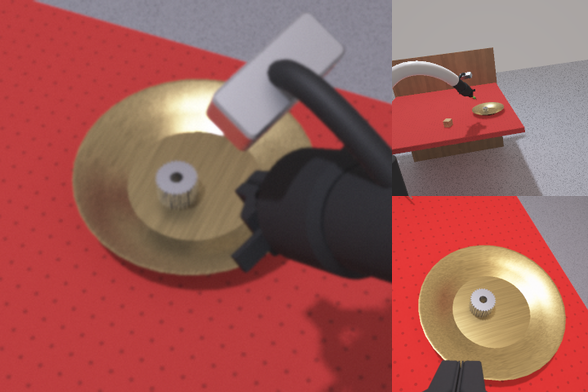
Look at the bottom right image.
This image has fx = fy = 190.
- Does the ray from the fingers go within 0.9 cm of the gear?
= no
- How far forward along the gripper's axis does the gear sit relative to the gripper's fingertips? Report lengths in cm. Leave out the unit.
= 16.0
- What lateral offset separates the plate from the gripper's fingertips? Report lengths in cm. Leave out the unit. Use signs: + is left.
= -5.3
- Robot, how far forward along the tool axis is the plate from your fingertips? Report lengths in cm. Leave out the unit.
= 17.6
